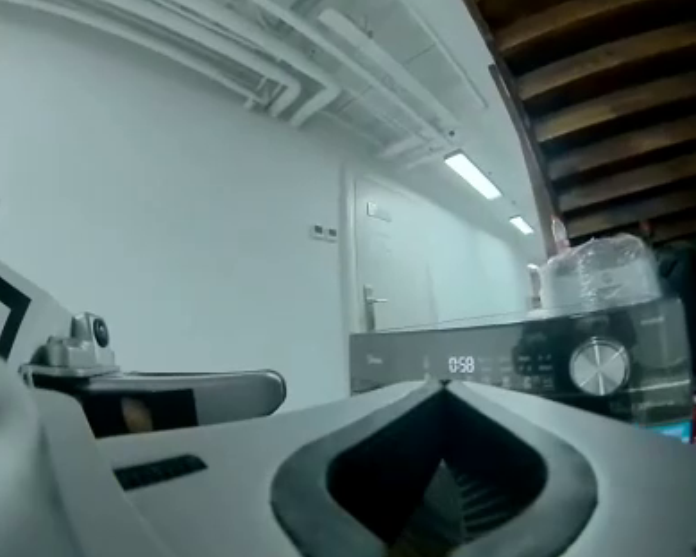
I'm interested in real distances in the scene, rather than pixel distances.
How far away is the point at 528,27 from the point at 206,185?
1804 millimetres

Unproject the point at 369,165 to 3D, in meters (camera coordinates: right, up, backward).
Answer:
(0.149, 0.966, -2.234)

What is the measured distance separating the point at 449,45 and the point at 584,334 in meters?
1.749

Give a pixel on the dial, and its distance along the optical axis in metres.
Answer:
(594, 364), 0.197 metres

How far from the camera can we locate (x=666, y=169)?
2.649 feet

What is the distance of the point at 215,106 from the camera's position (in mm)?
1447

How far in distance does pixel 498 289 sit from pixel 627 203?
2.618 metres

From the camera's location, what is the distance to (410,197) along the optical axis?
256.5 cm

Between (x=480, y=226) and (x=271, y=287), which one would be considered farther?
(x=480, y=226)

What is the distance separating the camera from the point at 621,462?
0.036 meters

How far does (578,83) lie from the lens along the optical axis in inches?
31.85

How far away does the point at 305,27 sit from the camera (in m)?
1.090

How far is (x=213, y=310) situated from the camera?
4.434ft

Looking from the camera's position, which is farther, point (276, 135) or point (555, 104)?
point (276, 135)

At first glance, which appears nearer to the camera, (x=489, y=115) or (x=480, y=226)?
(x=489, y=115)

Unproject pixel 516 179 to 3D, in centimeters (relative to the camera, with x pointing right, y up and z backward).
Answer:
(202.6, 123.5, -275.5)

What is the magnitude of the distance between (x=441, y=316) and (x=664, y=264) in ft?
6.394

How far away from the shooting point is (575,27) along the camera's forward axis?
63.5 cm
